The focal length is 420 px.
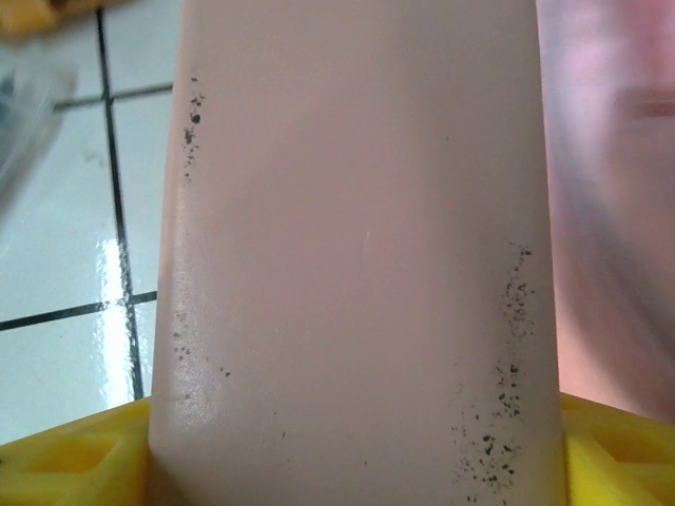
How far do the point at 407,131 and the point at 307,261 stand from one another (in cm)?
2.7

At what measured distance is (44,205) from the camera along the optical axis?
188 mm

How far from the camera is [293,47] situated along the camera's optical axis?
7.1cm

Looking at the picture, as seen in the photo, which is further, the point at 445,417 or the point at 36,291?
the point at 36,291

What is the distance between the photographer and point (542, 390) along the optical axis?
2.51 inches

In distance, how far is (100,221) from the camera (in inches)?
7.36

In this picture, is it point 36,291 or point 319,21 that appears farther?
point 36,291

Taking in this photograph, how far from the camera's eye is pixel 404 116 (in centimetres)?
6.8

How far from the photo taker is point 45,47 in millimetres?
205

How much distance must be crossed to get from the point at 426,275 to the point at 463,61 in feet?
0.121

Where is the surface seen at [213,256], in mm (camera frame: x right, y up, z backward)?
(-20, 0, -67)

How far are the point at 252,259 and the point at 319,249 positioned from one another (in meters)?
0.011

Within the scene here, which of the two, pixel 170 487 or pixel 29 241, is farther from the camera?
pixel 29 241

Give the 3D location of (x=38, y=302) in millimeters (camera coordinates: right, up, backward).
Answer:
(-130, -19, -179)

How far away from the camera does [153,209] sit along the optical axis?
0.619ft

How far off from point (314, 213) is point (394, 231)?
13mm

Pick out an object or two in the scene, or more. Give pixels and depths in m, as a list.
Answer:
- pencil case (359, 265): 0.066 m

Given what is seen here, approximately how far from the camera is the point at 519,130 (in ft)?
0.224
